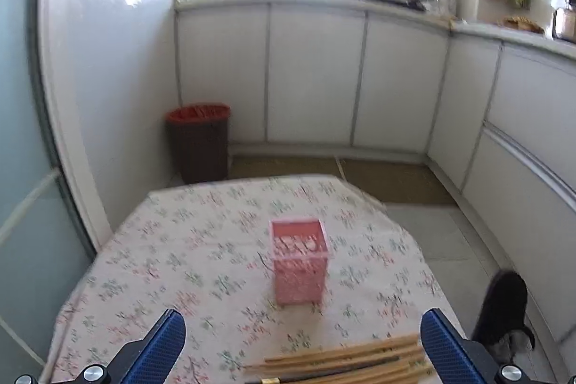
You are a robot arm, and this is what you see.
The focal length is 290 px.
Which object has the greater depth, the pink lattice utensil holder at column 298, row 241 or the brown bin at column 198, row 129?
The brown bin lies farther out.
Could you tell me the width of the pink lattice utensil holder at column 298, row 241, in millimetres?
Roughly 65mm.
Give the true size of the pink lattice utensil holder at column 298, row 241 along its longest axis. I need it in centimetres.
Around 11.5cm long.
